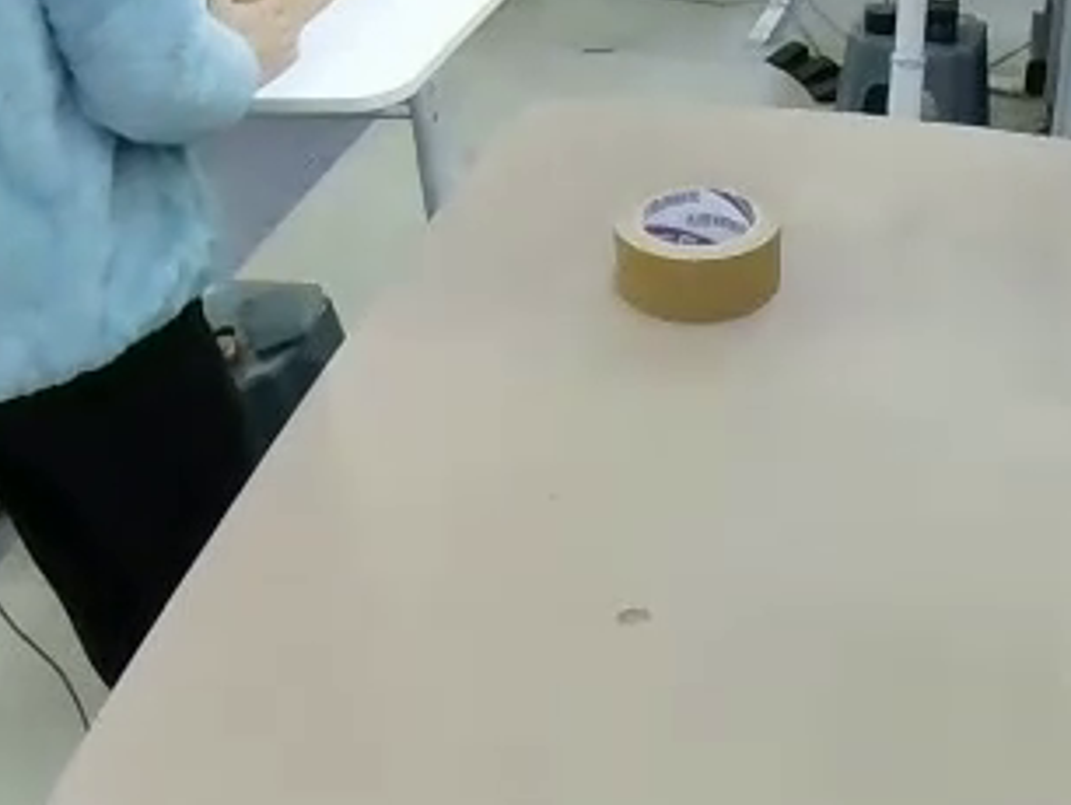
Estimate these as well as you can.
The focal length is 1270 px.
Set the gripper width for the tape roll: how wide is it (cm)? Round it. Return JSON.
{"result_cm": 10}
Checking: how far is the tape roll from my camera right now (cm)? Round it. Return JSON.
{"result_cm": 78}
